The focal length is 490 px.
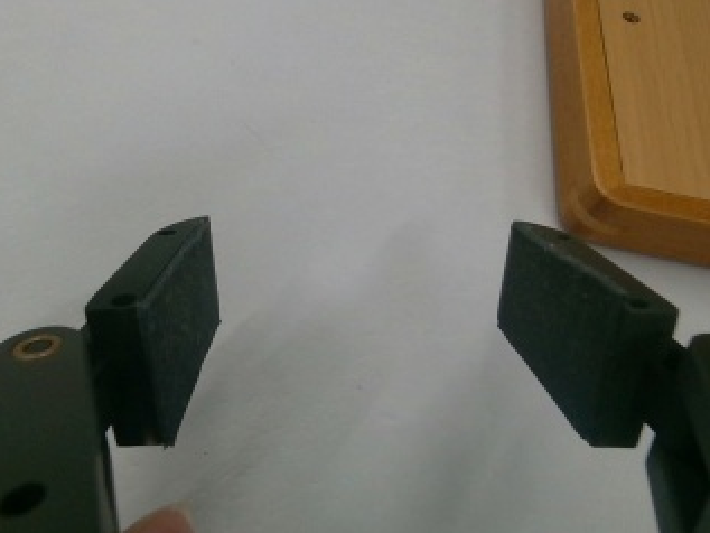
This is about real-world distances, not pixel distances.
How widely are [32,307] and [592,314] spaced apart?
13.0 centimetres

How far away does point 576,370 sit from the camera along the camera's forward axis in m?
0.085

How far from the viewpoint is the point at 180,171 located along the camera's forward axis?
149 millimetres

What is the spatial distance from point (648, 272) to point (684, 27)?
9.1cm

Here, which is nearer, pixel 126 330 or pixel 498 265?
pixel 126 330

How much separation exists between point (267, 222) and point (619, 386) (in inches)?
3.91

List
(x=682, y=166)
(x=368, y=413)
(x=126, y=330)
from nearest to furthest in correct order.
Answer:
(x=126, y=330)
(x=368, y=413)
(x=682, y=166)

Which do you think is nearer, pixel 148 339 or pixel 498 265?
pixel 148 339

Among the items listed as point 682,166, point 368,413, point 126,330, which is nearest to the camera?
point 126,330

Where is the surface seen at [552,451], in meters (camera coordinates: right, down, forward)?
(0.049, 0.046, 0.124)

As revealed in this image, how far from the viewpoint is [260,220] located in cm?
14.4

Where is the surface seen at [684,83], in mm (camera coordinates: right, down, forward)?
(105, -59, 161)

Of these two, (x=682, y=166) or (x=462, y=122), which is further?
(x=462, y=122)

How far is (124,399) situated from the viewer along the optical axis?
0.072 m

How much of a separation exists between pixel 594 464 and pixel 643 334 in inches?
2.51

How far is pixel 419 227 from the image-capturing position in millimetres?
151

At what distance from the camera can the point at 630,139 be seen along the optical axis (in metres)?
0.147

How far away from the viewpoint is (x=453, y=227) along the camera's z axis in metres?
0.152

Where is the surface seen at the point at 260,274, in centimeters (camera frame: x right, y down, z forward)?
(-2.7, 0.2, 13.6)

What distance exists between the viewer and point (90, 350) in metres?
0.070

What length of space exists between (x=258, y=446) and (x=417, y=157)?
0.339ft

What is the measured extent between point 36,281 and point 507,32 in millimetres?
195

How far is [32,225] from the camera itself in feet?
0.436
